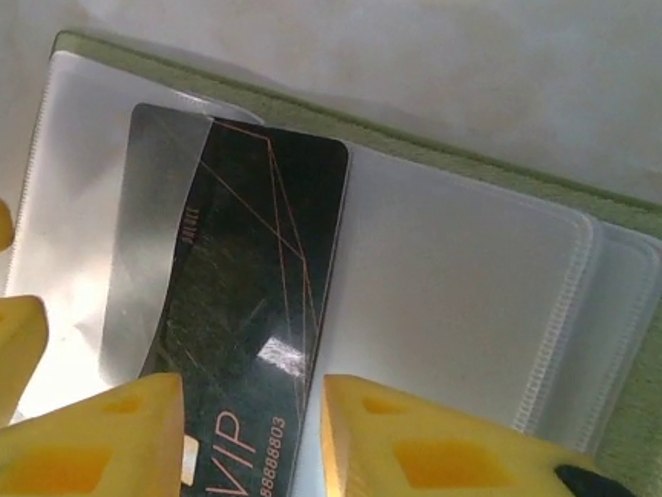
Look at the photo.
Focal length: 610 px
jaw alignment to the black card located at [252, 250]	0.0 centimeters to the left, then 0.3 centimeters up
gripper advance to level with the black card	3.9 centimeters
